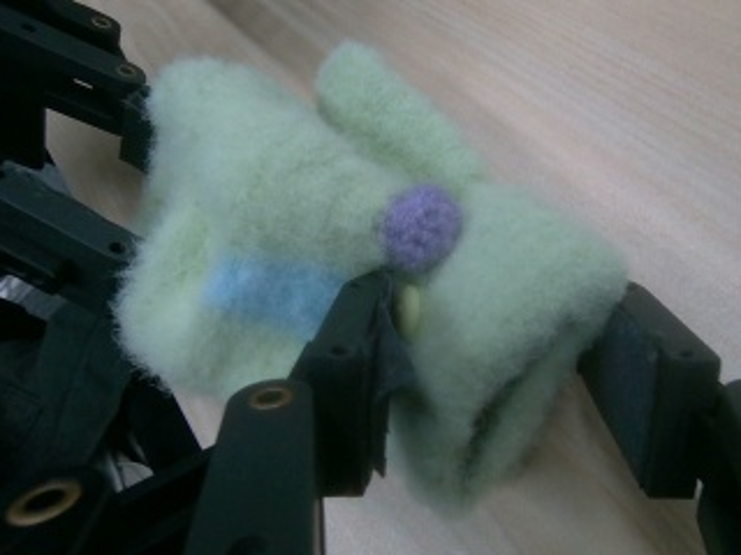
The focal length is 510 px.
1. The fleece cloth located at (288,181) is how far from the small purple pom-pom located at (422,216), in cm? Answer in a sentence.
A straight line from the small purple pom-pom located at (422,216) to the fleece cloth located at (288,181) would be 3.6 cm long.
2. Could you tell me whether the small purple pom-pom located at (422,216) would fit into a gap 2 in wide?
Yep
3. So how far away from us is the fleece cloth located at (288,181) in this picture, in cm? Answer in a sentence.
The camera sees the fleece cloth located at (288,181) at a depth of 10.9 cm.
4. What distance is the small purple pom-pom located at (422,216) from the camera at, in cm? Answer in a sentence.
The estimated depth of the small purple pom-pom located at (422,216) from the camera is 9.2 cm.
